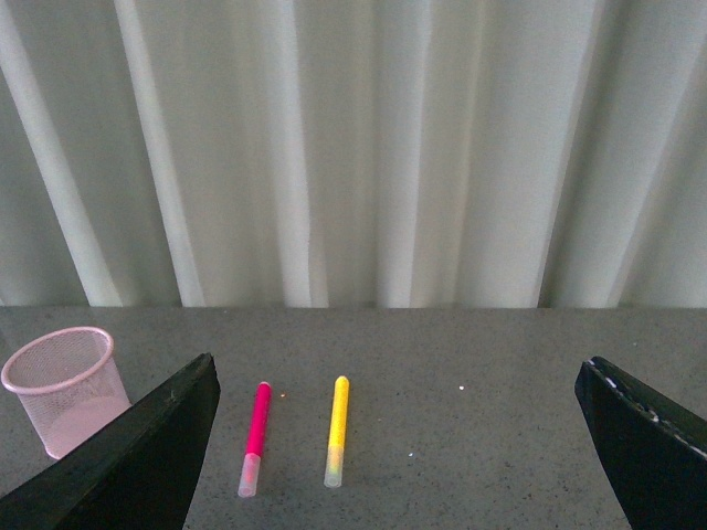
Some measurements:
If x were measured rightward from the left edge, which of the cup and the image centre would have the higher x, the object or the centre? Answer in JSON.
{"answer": "the centre"}
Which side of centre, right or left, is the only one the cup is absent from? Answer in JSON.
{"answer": "right"}
